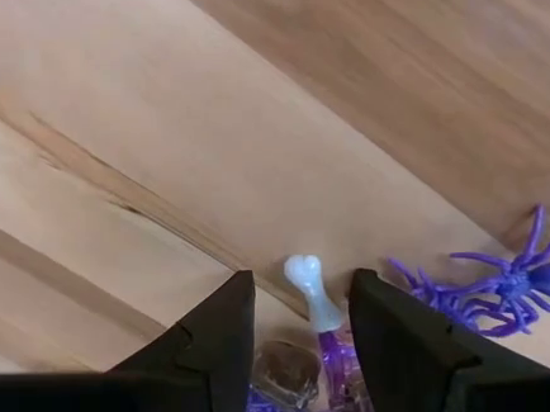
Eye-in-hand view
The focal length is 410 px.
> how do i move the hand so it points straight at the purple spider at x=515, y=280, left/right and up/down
right by 4.5 cm, up by 0.9 cm
